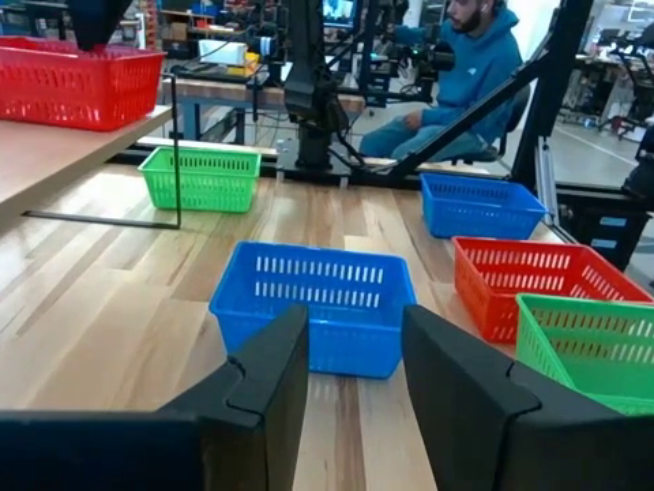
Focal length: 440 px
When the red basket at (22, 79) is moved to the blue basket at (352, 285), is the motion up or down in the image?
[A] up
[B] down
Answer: [B]
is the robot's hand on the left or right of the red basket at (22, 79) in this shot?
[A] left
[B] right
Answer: [B]
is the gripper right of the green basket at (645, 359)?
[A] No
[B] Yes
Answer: [A]
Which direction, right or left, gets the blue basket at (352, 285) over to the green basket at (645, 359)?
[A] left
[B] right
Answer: [B]
